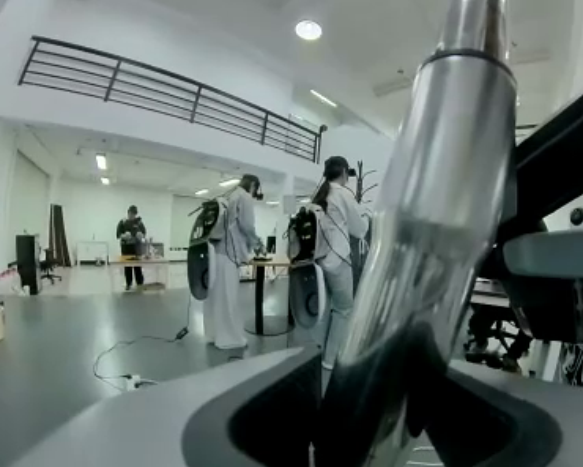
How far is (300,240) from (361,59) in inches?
232.49

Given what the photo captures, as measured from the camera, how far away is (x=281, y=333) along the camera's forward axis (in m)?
2.376

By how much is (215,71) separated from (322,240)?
15.550 ft

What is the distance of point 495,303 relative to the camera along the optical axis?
2.938ft

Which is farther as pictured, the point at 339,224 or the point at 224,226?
the point at 224,226

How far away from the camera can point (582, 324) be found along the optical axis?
3.40 inches

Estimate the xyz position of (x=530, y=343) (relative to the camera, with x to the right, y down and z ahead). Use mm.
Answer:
(1754, 890, 1106)

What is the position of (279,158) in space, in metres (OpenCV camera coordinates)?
(-0.307, -1.674, 5.363)

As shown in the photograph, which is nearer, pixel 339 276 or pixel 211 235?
pixel 339 276

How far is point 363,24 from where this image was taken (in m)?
4.061

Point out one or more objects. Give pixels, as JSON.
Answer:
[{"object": "wand", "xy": [443, 166]}]

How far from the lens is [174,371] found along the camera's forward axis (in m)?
1.635

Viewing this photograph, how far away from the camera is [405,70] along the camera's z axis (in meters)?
5.204

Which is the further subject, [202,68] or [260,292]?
[202,68]

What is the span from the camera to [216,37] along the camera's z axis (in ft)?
14.407

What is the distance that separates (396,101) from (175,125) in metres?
6.467

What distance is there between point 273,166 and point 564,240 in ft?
17.767

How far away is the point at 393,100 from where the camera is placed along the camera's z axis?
6.631 meters
